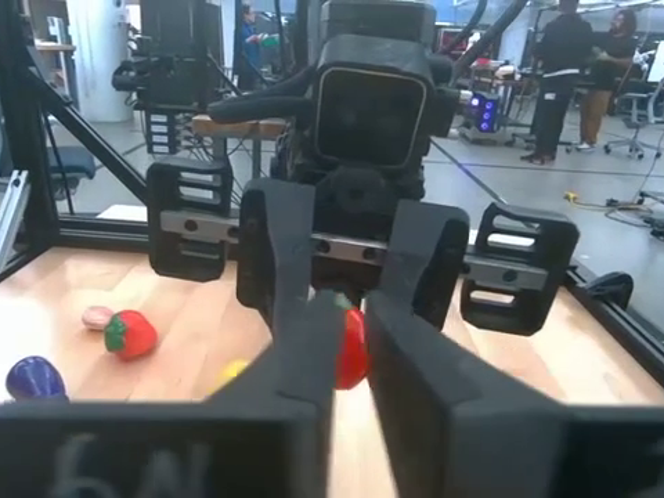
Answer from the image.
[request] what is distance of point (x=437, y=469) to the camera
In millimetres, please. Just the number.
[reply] 66
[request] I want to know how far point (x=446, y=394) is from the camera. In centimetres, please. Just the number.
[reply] 6.3
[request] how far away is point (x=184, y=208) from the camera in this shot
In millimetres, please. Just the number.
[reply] 203
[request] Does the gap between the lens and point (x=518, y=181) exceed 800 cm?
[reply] No
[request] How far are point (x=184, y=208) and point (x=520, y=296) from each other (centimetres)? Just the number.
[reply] 16.0
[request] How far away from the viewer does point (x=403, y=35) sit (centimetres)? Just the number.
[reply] 23.8
